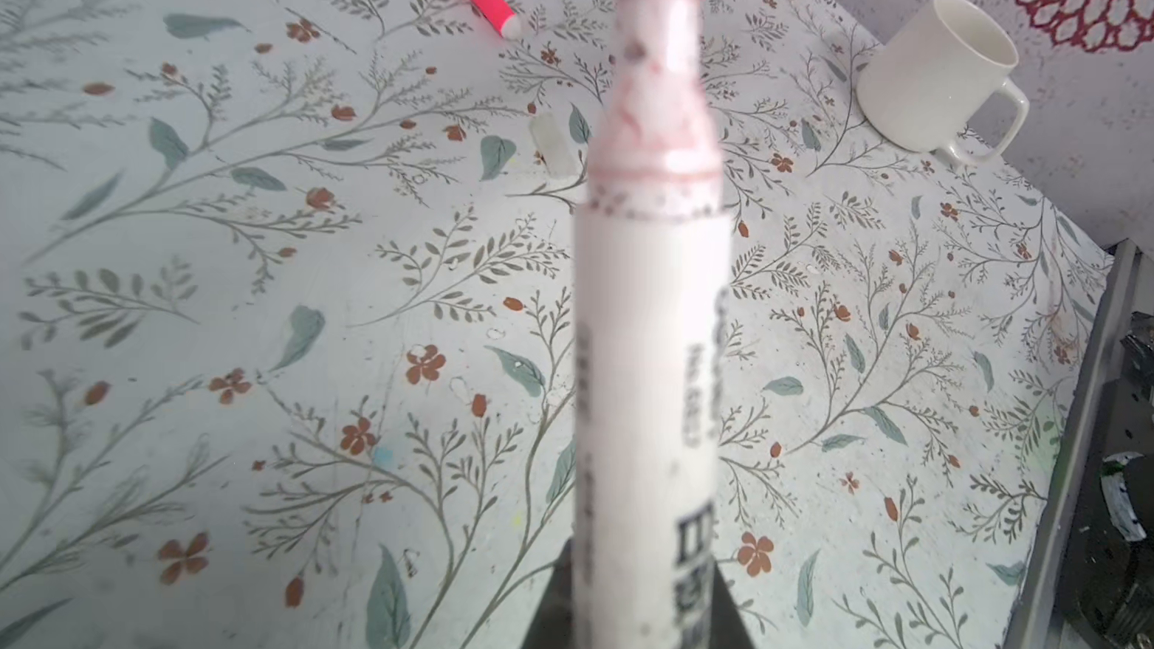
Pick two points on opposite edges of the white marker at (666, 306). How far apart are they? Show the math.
Physical size ≈ 1.4 cm
Edges: (576, 306), (721, 307)
Apparent size = √((721 − 576)² + (307 − 306)²) = 145 px
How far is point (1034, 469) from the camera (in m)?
0.312
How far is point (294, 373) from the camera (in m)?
0.200
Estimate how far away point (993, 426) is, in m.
0.318
